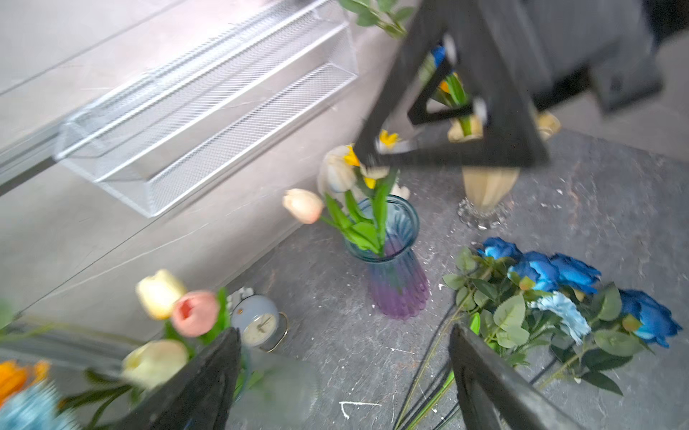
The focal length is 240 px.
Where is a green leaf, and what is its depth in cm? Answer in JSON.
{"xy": [594, 378], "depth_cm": 30.4}
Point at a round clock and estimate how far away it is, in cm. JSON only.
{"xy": [254, 314], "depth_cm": 45.9}
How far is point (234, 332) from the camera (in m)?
0.093
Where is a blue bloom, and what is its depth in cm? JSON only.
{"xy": [556, 303], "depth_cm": 33.8}
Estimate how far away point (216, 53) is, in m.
0.410
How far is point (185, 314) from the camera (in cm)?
21.2
